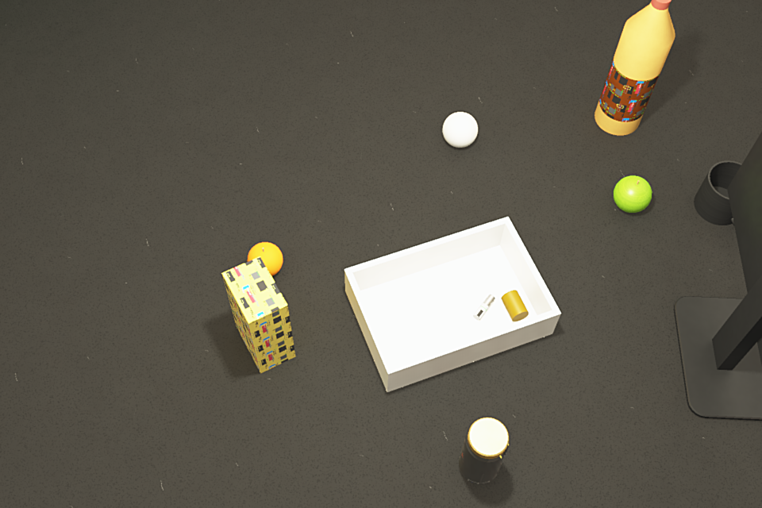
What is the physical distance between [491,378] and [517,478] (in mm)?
169

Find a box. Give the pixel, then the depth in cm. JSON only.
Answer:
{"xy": [259, 313], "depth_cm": 130.2}

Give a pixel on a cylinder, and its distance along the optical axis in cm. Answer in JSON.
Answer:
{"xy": [514, 305], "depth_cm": 148.5}

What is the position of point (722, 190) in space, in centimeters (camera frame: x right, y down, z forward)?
(63.8, -11.9, 165.3)

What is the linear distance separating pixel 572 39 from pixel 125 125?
3.050 feet

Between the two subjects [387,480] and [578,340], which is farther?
[578,340]

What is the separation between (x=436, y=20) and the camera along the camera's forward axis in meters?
1.875

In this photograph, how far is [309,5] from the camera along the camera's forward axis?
1892mm

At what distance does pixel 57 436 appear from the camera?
4.557 ft

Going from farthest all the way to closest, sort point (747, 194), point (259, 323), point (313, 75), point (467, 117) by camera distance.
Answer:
point (313, 75) → point (467, 117) → point (747, 194) → point (259, 323)

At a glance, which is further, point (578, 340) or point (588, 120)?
point (588, 120)

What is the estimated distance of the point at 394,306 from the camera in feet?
4.970

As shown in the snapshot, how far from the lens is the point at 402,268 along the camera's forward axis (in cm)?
151.9

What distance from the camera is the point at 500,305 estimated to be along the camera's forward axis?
1519 millimetres

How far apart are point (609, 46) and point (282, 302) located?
962 millimetres

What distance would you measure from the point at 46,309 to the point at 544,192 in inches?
35.82

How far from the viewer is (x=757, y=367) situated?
4.788ft

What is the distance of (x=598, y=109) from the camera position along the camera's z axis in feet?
5.629

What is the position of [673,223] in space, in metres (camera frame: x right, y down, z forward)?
(0.535, -0.056, 1.617)
